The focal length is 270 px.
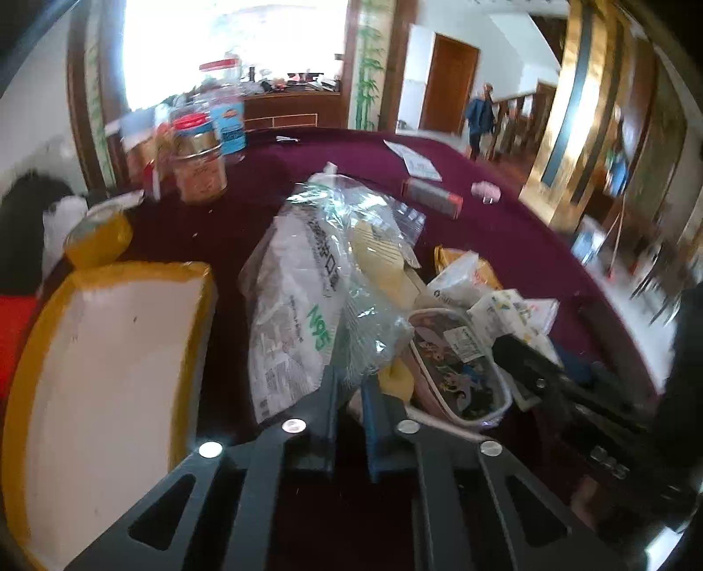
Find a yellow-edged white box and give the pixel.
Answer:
(114, 382)

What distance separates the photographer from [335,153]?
514 millimetres

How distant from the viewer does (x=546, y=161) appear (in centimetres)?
149.7

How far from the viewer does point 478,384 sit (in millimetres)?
161

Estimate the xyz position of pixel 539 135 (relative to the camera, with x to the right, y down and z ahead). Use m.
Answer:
(2.481, -2.144, 2.298)

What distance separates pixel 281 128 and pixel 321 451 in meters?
0.741

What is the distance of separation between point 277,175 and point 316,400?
1.384 ft

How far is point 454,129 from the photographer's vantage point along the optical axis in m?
3.799

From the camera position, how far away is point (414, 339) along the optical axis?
183 millimetres

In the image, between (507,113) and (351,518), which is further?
(507,113)

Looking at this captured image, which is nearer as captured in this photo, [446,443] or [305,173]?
[446,443]

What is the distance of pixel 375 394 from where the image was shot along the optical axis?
3.90 inches

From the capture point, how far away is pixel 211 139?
0.296m

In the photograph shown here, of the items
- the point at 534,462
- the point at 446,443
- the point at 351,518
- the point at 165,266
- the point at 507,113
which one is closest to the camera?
the point at 446,443

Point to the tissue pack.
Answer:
(505, 307)

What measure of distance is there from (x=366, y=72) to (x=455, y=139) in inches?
141.97

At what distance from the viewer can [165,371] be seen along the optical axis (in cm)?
15.0

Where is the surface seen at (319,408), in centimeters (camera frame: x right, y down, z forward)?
(-1.0, 3.7, 8.9)

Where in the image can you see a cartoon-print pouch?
(457,369)

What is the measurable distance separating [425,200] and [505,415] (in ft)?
1.040
